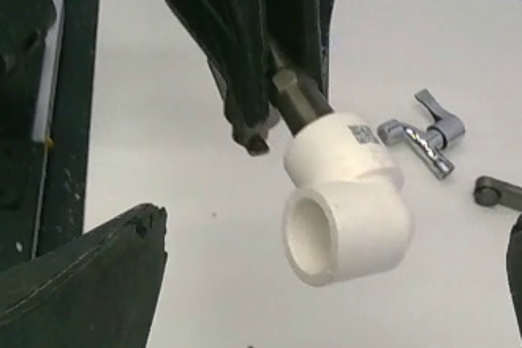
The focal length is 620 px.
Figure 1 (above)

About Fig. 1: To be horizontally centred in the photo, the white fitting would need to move left.
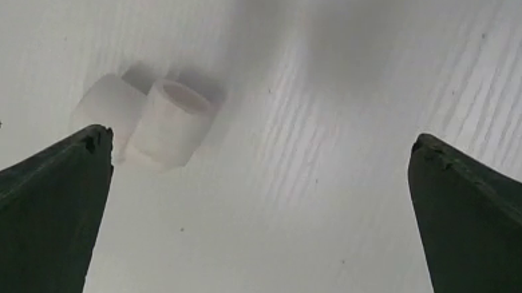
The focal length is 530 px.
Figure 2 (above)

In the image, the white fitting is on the left.
